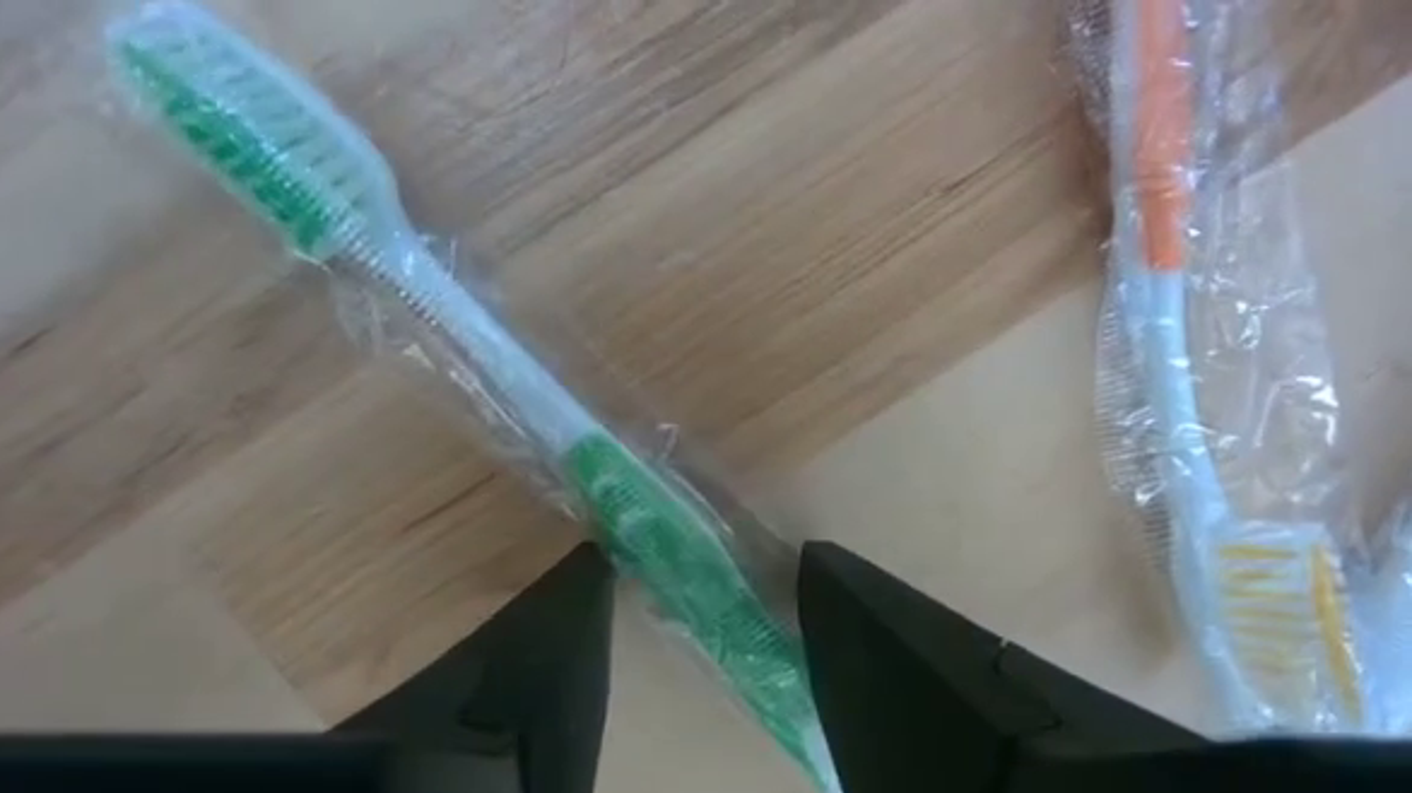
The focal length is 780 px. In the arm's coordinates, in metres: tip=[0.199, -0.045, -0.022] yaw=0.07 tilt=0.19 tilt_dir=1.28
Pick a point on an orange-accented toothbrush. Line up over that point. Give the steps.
Orange-accented toothbrush: at (1165, 319)
Going straight down, the gripper lands at: (718, 577)
Gap right in the image ≈ 0.056 m
Gap up in the image ≈ 0.036 m
Image right, in the arm's axes = (cos(yaw), sin(yaw)) = (cos(0.07), sin(0.07)) = (0.998, 0.070)
Image up, in the arm's axes = (-sin(yaw), cos(yaw)) = (-0.070, 0.998)
Move = gap right × image right + gap up × image up = 0.056 × (0.998, 0.070) + 0.036 × (-0.070, 0.998) = (0.053, 0.040) m
Target = tip + move = (0.199, -0.045) + (0.053, 0.040) = (0.252, -0.005) m
Distance to move = √(0.053² + 0.040²) = 0.066 m
Lined up before moving (within 0.02 m)? 0.066 ≥ 0.02, so no
